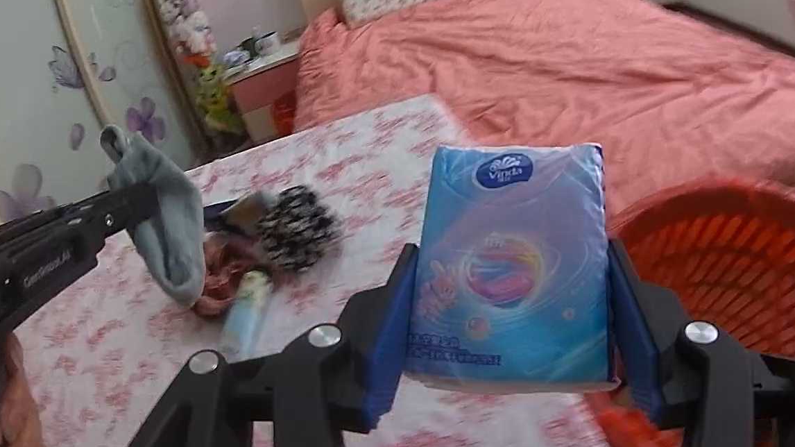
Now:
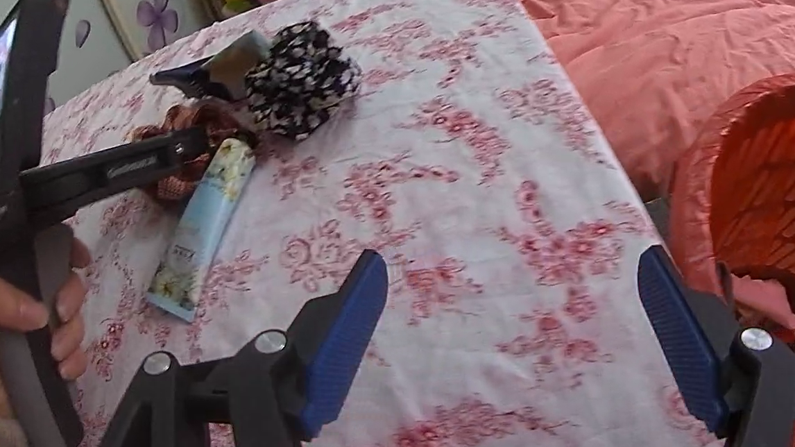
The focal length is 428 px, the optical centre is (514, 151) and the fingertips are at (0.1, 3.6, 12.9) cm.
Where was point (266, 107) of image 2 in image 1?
[277, 249]
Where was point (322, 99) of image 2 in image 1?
[317, 245]
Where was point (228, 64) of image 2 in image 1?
[242, 212]
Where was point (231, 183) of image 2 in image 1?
[257, 303]
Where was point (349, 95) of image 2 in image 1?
[336, 240]
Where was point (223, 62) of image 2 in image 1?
[239, 210]
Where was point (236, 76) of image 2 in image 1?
[249, 221]
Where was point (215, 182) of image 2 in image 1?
[245, 302]
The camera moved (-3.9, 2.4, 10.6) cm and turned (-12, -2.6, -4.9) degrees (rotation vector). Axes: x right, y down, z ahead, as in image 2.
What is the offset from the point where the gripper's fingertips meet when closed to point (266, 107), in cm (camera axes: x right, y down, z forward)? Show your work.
In image 1: (277, 249)
Lens distortion: too large to triangulate
Depth ≈ 22.4 cm
Right of the camera ≈ -14.9 cm
Down from the camera ≈ -2.6 cm
From the fingertips = (right, down, depth) − fingertips = (-14.9, -2.6, 22.4) − (0.1, 3.6, 12.9) = (-15.0, -6.2, 9.5) cm
Would closing now pinch that exact spot? no
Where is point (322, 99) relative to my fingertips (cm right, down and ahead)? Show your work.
In image 1: (317, 245)
Lens distortion: too large to triangulate
Depth ≈ 22.5 cm
Right of the camera ≈ -10.9 cm
Down from the camera ≈ -3.0 cm
From the fingertips = (right, down, depth) − fingertips = (-10.9, -3.0, 22.5) − (0.1, 3.6, 12.9) = (-11.0, -6.6, 9.6) cm
Would closing now pinch that exact spot? no
